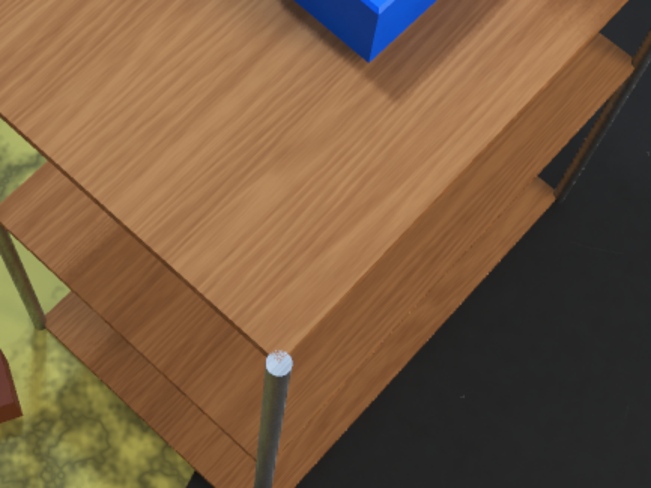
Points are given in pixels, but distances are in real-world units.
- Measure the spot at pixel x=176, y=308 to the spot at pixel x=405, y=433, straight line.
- 8.5 in
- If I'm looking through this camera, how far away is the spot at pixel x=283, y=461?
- 28.2 in
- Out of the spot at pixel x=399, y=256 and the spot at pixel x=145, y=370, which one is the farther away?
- The spot at pixel x=145, y=370
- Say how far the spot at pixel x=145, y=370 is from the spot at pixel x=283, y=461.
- 3.8 in
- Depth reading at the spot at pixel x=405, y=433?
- 29.0 in
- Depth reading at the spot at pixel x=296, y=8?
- 17.3 in
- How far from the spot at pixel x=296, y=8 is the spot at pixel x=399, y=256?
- 7.0 in
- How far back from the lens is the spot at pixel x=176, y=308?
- 22.5 in
